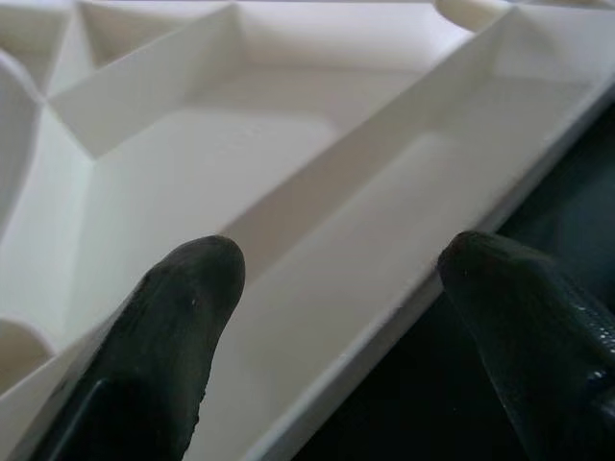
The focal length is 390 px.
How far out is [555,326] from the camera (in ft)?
0.20

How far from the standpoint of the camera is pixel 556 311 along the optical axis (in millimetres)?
63

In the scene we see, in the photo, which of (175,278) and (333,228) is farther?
(333,228)

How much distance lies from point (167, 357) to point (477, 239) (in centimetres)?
7.2

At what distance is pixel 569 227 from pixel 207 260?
144 mm

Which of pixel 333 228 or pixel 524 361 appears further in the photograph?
pixel 333 228

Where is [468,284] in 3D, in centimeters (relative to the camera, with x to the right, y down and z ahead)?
(3.5, 1.3, 8.8)

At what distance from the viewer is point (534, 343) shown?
0.07 metres

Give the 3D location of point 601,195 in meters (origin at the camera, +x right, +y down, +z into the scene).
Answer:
(0.120, -0.013, 0.160)

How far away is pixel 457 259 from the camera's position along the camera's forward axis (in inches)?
3.72

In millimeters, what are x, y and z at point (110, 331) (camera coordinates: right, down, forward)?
(-31, 16, 60)

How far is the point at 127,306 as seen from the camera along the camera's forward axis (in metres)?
0.07

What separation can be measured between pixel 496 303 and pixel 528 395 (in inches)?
0.67

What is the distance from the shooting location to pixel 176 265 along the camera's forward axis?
7.7 cm

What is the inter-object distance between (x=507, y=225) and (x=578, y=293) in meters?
0.10

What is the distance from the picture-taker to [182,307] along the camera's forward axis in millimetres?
68

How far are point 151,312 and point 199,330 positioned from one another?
1.2cm

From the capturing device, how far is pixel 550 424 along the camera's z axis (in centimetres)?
6.1

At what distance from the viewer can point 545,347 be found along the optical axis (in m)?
0.06

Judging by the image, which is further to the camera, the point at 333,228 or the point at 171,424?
the point at 333,228
